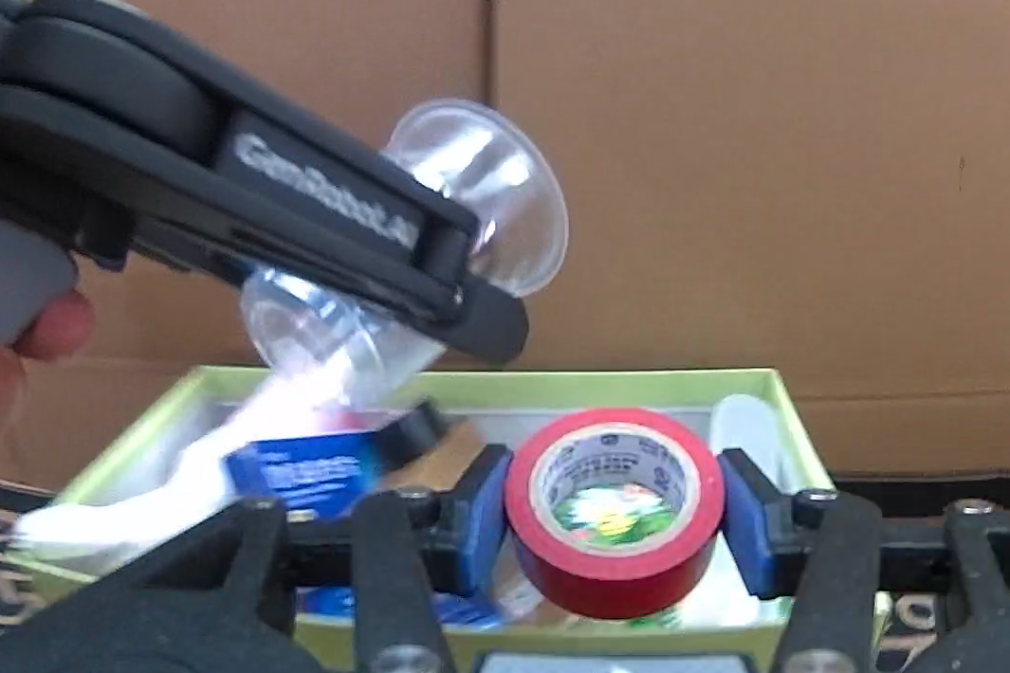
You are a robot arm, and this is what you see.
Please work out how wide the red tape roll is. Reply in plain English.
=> Best guess: 3.8 centimeters.
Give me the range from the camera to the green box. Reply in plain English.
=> Roughly 31.3 centimeters from the viewpoint.
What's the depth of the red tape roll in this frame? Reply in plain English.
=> 11.2 centimeters from the camera.
